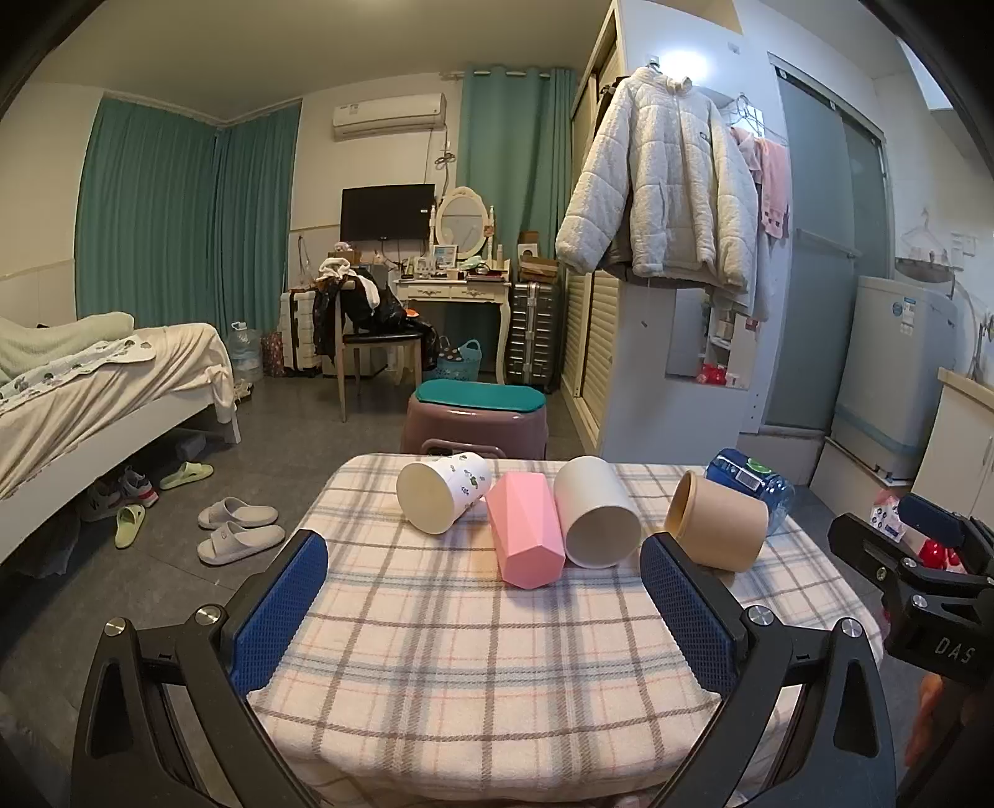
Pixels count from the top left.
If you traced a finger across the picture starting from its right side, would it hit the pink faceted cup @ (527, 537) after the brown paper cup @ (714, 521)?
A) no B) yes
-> B
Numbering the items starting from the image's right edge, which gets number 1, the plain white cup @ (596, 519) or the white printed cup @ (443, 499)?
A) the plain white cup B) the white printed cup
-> A
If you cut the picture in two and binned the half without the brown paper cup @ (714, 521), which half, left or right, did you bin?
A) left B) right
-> A
